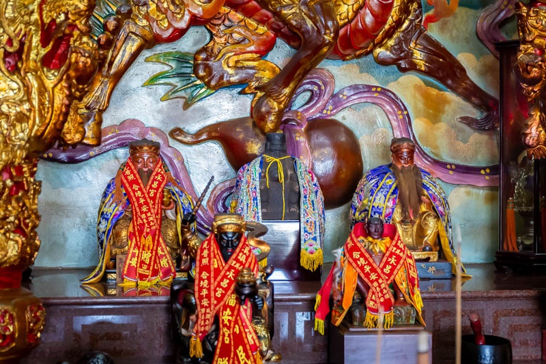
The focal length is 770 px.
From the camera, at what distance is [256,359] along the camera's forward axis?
345 centimetres

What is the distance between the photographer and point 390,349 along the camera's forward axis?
11.7 ft

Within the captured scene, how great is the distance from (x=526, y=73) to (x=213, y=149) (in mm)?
2554

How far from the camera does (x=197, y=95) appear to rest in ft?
18.5

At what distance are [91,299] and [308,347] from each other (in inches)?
44.5

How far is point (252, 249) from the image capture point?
3.68 metres

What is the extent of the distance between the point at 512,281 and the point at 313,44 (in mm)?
2076

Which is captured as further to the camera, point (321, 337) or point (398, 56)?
point (398, 56)

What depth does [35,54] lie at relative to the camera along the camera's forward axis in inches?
131

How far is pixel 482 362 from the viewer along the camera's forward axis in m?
3.50

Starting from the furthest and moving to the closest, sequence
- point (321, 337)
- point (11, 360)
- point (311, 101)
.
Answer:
point (311, 101) → point (321, 337) → point (11, 360)

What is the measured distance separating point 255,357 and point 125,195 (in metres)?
1.67

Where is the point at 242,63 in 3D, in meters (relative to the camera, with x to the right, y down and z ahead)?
(-0.22, -0.86, 5.59)

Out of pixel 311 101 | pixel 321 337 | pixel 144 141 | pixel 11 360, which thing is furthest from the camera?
pixel 311 101

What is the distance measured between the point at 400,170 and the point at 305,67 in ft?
3.42

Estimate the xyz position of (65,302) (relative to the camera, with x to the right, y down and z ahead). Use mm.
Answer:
(-1032, 599, 3828)

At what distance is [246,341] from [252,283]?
258 millimetres

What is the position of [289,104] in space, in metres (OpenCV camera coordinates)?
(0.12, -0.57, 5.64)

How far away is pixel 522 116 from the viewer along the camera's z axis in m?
5.29

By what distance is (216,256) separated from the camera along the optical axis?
3.51 meters

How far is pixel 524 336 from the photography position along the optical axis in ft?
13.4
